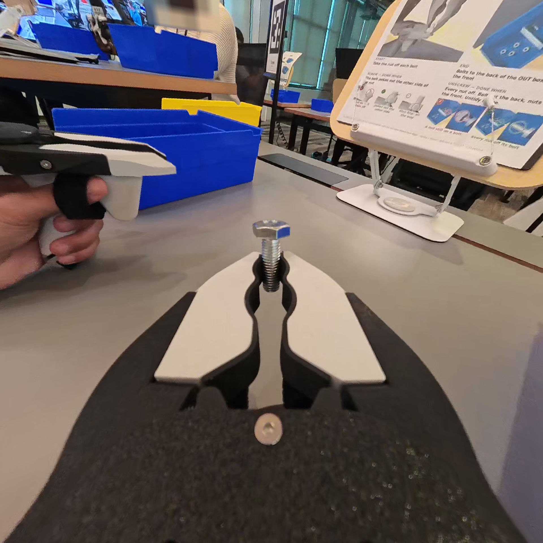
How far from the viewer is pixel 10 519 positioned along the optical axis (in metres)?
0.114

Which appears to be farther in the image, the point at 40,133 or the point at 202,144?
the point at 202,144

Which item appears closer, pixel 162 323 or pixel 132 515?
pixel 132 515

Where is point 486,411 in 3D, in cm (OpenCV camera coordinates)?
(17.1, 11.1, 18.1)

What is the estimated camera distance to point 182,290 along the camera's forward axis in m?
0.242

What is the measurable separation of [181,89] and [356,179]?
599mm

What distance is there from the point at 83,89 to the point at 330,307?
838 millimetres

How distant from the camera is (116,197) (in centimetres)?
20.4

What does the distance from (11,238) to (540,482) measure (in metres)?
0.418

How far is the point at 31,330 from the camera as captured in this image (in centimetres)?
18.9

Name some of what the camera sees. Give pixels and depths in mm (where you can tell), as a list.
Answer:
- yellow bin (211, 108)
- silver hex-head bolt (271, 249): 113 mm
- grey table (382, 293): 273 mm

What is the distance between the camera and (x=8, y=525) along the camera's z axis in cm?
11.2

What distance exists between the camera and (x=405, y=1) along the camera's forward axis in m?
0.366

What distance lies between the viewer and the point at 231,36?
1037 millimetres

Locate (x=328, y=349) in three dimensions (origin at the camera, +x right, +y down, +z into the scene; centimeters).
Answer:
(1.8, 2.4, 7.1)

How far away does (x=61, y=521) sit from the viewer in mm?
38

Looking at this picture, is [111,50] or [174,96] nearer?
[174,96]

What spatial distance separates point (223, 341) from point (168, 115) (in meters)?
0.588
